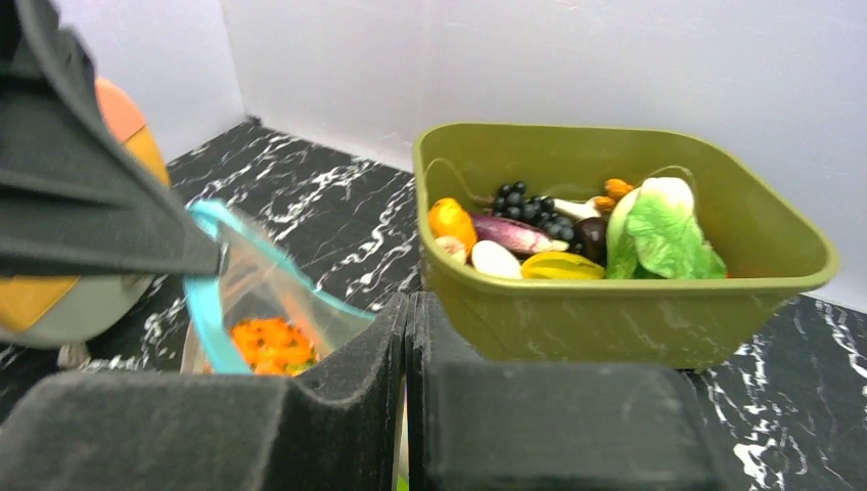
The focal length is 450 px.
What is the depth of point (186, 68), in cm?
73.1
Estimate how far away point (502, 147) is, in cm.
55.4
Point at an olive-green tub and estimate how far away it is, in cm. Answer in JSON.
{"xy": [678, 322], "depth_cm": 39.2}
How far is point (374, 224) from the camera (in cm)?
64.1
